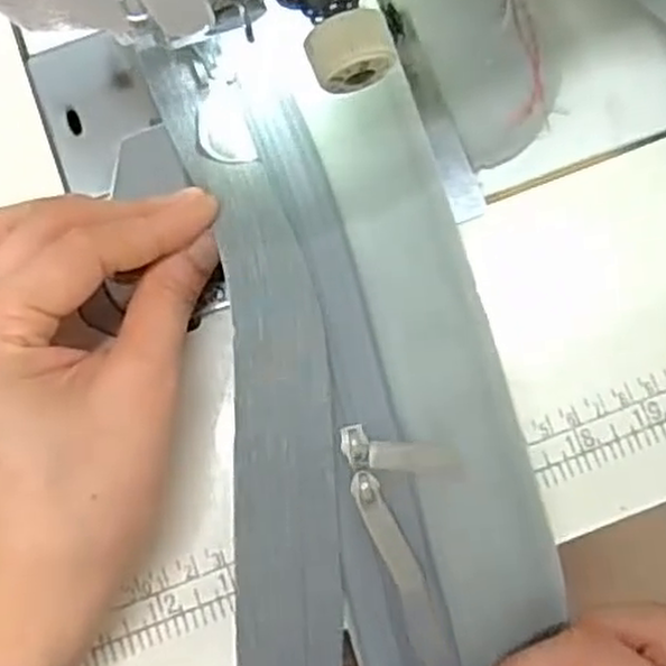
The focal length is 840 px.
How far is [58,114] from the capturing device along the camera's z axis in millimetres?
314

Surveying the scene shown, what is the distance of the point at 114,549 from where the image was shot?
250mm

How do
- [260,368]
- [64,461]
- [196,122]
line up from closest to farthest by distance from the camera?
[64,461], [260,368], [196,122]

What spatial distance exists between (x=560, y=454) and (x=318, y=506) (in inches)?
3.40

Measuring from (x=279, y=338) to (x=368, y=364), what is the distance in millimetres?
36

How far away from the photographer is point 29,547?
0.24 metres

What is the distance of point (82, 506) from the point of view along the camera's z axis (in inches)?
9.46

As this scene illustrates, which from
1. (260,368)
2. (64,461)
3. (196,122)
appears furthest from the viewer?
(196,122)

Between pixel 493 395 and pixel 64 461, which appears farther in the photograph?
pixel 493 395

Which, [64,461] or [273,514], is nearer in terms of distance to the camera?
[64,461]

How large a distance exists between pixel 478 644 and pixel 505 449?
0.07 m

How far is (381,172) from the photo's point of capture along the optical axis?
30.1cm

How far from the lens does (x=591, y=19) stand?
305mm

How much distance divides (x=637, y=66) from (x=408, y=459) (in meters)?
0.17

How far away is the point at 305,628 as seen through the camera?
0.949ft

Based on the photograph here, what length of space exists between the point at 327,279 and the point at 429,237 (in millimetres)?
40

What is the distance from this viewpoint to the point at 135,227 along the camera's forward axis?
0.850ft

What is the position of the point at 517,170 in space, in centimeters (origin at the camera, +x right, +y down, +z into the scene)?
(6.9, -6.0, 30.7)

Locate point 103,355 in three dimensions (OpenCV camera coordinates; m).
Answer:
(-0.069, 0.007, 0.256)

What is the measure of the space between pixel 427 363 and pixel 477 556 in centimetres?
6.7

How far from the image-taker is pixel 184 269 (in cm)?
27.4

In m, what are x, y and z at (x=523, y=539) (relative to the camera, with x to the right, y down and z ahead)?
(0.065, 0.070, 0.290)

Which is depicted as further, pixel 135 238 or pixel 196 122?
pixel 196 122
